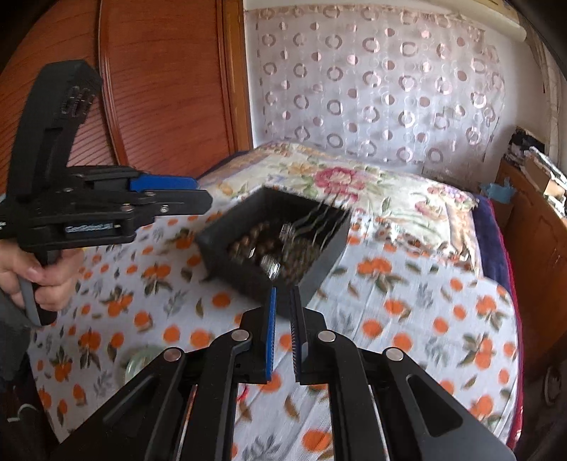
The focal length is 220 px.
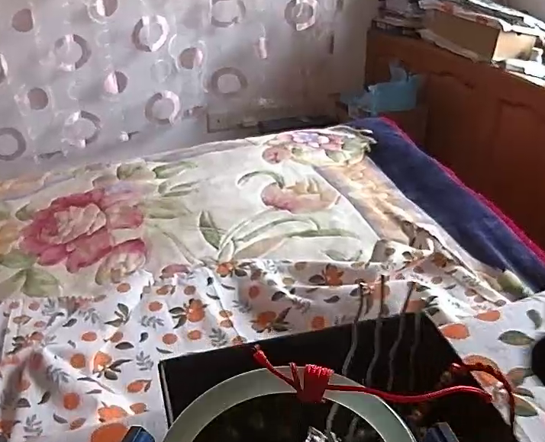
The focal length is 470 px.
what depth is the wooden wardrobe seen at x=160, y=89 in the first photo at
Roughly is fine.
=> 68 centimetres
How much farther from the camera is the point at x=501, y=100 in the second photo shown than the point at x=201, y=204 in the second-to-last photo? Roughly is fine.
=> 127 centimetres
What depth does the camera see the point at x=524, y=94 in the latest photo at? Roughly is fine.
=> 133 centimetres
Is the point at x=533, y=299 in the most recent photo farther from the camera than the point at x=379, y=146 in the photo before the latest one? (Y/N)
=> N
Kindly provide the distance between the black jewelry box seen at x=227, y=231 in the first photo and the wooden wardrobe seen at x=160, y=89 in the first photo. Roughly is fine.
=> 92 centimetres
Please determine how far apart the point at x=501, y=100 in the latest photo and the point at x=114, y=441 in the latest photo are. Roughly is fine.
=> 158 centimetres
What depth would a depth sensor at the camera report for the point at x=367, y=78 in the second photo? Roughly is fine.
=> 212 centimetres
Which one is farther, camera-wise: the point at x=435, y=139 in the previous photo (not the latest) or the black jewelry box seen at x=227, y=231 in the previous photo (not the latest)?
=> the point at x=435, y=139 in the previous photo (not the latest)
